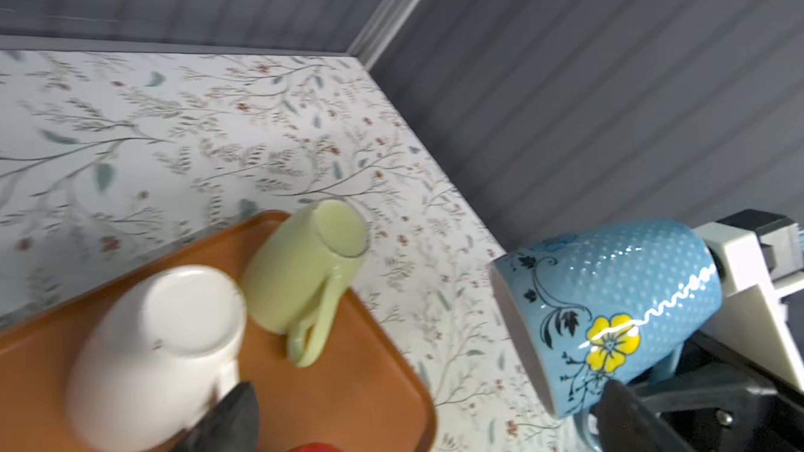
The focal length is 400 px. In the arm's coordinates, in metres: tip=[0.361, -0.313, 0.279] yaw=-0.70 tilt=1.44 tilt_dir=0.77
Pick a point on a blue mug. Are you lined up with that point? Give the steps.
Blue mug: at (607, 295)
Spot straight below the gripper: below the image
Offset right in the image ≈ 0.101 m
Offset up in the image ≈ 0.072 m
Image right, in the arm's axes = (cos(yaw), sin(yaw)) = (cos(-0.70), sin(-0.70)) = (0.765, -0.644)
Image up, in the arm's axes = (-sin(yaw), cos(yaw)) = (0.644, 0.765)
Move = offset right × image right + offset up × image up = 0.101 × (0.765, -0.644) + 0.072 × (0.644, 0.765) = (0.124, -0.010) m
Goal = tip + move = (0.361, -0.313) + (0.124, -0.010) = (0.485, -0.323) m
Length of the move = √(0.124² + (-0.010)²) = 0.124 m
Lined up (within 0.02 m)? 0.124 ≥ 0.02, so no
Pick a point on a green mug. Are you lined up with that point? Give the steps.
Green mug: at (297, 277)
Spot straight below the gripper: below the image
Offset right in the image ≈ 0.012 m
Offset up in the image ≈ 0.162 m
Image right, in the arm's axes = (cos(yaw), sin(yaw)) = (cos(-0.70), sin(-0.70)) = (0.765, -0.644)
Image up, in the arm's axes = (-sin(yaw), cos(yaw)) = (0.644, 0.765)
Move = offset right × image right + offset up × image up = 0.012 × (0.765, -0.644) + 0.162 × (0.644, 0.765) = (0.114, 0.116) m
Goal = tip + move = (0.361, -0.313) + (0.114, 0.116) = (0.475, -0.197) m
Length of the move = √(0.114² + 0.116²) = 0.163 m
Lined up (within 0.02 m)? 0.163 ≥ 0.02, so no
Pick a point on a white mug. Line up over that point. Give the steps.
White mug: at (154, 364)
Spot straight below the gripper: below the image
Offset right in the image ≈ -0.051 m
Offset up in the image ≈ 0.062 m
Image right, in the arm's axes = (cos(yaw), sin(yaw)) = (cos(-0.70), sin(-0.70)) = (0.765, -0.644)
Image up, in the arm's axes = (-sin(yaw), cos(yaw)) = (0.644, 0.765)
Move = offset right × image right + offset up × image up = -0.051 × (0.765, -0.644) + 0.062 × (0.644, 0.765) = (0.001, 0.080) m
Goal = tip + move = (0.361, -0.313) + (0.001, 0.080) = (0.362, -0.233) m
Length of the move = √(0.001² + 0.080²) = 0.080 m
Lined up before the move (within 0.02 m)? 0.080 ≥ 0.02, so no
